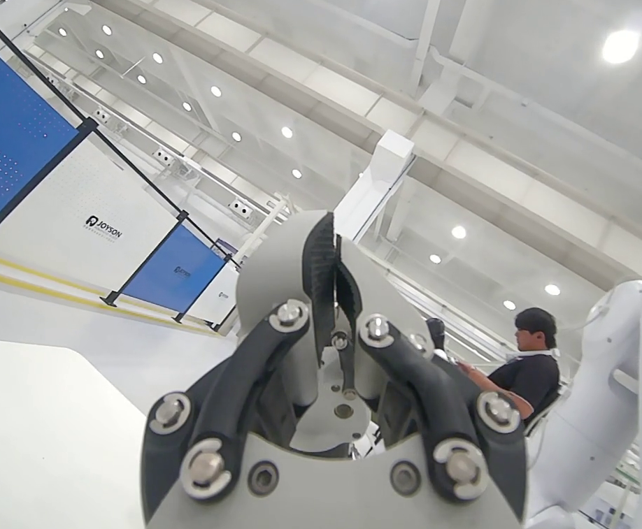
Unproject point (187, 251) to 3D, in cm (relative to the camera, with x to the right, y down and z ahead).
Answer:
(-154.4, -14.9, 398.3)

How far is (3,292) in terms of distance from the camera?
2044 millimetres

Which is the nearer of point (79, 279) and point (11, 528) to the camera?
point (11, 528)

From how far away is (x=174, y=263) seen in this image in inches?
153.64

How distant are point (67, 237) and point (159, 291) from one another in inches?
58.73

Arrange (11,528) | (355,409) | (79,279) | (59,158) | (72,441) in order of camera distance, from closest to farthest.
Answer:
(355,409) → (11,528) → (72,441) → (59,158) → (79,279)

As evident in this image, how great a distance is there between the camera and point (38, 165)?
6.921 feet

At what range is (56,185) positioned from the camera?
2.289 metres

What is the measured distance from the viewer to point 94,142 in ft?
7.630

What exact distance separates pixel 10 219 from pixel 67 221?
0.380 m

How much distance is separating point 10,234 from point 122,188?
2.663 feet

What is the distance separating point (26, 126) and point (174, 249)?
1.965 m

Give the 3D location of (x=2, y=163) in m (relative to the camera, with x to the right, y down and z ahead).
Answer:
(-1.852, -0.584, 1.915)

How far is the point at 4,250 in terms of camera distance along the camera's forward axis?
2257 millimetres

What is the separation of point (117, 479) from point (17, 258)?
8.808ft

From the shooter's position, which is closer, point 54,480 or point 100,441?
point 54,480

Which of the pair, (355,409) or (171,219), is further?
(171,219)

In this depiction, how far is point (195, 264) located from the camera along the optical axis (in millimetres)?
4252

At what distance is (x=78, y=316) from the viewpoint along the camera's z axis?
2.585 m

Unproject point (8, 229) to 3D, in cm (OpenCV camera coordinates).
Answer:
(-203.9, -22.4, 219.0)

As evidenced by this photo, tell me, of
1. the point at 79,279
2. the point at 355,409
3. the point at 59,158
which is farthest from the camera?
the point at 79,279

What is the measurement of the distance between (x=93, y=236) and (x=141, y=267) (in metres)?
0.762

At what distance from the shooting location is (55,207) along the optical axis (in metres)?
2.377
